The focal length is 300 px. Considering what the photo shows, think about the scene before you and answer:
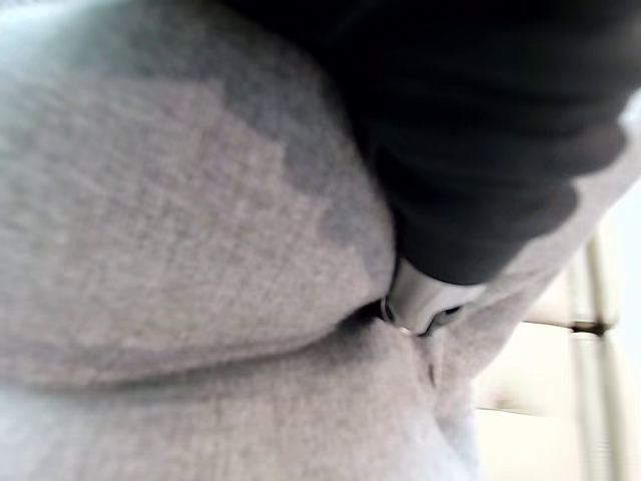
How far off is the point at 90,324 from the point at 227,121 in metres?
0.050

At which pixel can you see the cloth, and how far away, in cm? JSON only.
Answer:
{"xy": [200, 229], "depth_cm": 6.3}

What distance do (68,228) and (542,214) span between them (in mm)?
94

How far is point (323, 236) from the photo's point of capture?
7.3 cm

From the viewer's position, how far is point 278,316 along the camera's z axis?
74mm

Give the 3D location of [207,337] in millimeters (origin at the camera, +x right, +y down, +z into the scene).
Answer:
(-28, 21, 71)

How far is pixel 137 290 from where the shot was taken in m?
0.063

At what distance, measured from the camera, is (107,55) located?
5.1cm

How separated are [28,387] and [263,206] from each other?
64mm

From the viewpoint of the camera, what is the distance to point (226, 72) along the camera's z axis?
2.26 inches

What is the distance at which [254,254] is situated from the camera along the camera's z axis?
2.68 inches

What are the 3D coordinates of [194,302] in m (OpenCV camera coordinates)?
(-0.030, 0.012, 0.067)

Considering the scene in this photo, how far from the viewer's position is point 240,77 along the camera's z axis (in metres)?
0.059

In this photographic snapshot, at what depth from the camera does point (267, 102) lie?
0.062 metres

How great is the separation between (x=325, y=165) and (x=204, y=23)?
33 millimetres
